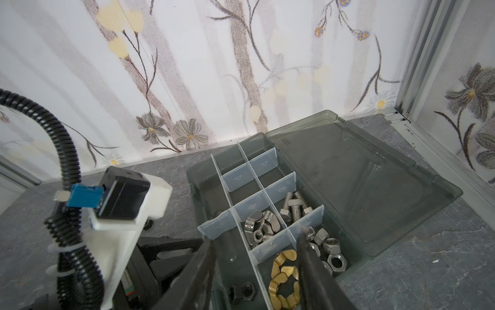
Horizontally in the camera view, the space between the hex nut at 322,235 and the black nut at 234,291 lies on which side of the hex nut at 322,235, left or right?
A. right
B. left
B

Is it accurate to tell a viewer of this photo that the black nut at 234,291 sits on the right side of the hex nut at 322,235?
A. yes
B. no
B

